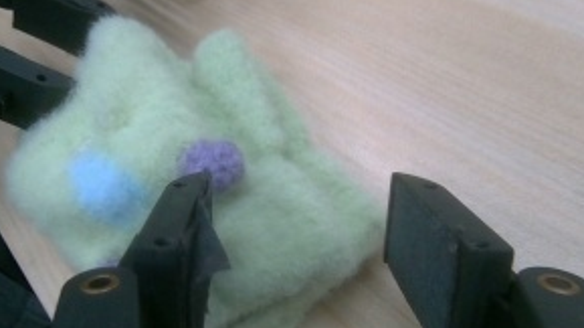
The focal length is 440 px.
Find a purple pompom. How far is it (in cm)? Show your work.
Location: (215, 156)
Edges: (180, 166), (243, 166)
Size in pixels = 243 - 180 = 63 px
True size ≈ 1.5 cm
Distance = focal length × true size / size in pixels = 440 × 1.5 / 63 = 10.5 cm
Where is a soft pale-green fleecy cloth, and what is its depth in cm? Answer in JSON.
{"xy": [152, 102], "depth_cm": 12.4}
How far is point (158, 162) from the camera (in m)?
0.104
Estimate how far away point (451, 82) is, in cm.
14.7
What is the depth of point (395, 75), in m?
0.156
